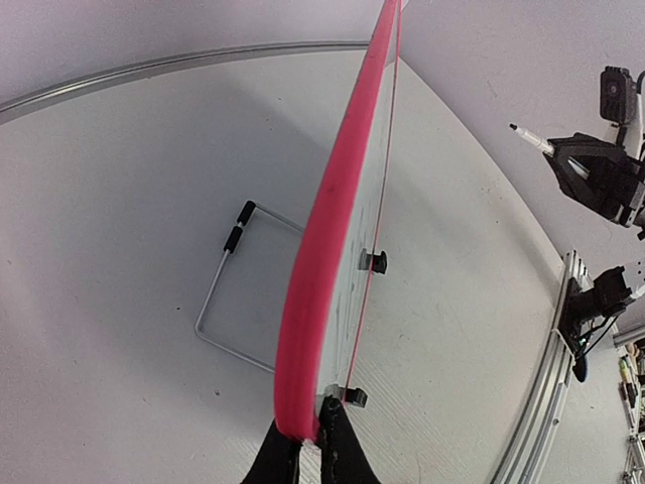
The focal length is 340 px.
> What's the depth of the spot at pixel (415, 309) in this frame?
Around 40.7 centimetres
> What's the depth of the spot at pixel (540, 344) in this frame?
Around 50.2 centimetres
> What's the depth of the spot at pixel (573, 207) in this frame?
Around 66.5 centimetres
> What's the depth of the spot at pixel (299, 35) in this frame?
Around 61.4 centimetres
